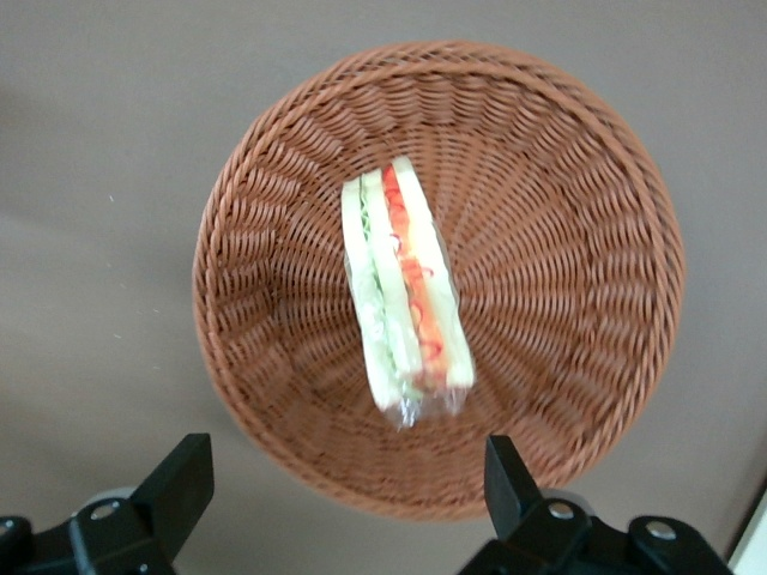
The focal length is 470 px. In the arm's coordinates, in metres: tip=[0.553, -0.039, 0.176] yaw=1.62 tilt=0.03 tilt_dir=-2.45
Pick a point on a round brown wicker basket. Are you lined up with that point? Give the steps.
Round brown wicker basket: at (547, 194)
Going straight down, the gripper lands at: (362, 387)
Offset right in the picture ≈ 0.117 m
Offset up in the picture ≈ 0.094 m
Picture right, in the arm's axes = (cos(yaw), sin(yaw)) = (cos(1.62), sin(1.62)) = (-0.049, 0.999)
Picture up, in the arm's axes = (-sin(yaw), cos(yaw)) = (-0.999, -0.049)
Move = offset right * picture right + offset up * picture up = 0.117 * (-0.049, 0.999) + 0.094 * (-0.999, -0.049) = (-0.100, 0.112) m
Goal = tip + move = (0.553, -0.039) + (-0.100, 0.112) = (0.453, 0.073) m
Length of the move = sqrt((-0.100)^2 + 0.112^2) = 0.150 m
Lined up (within 0.02 m)? 0.150 >= 0.02, so no
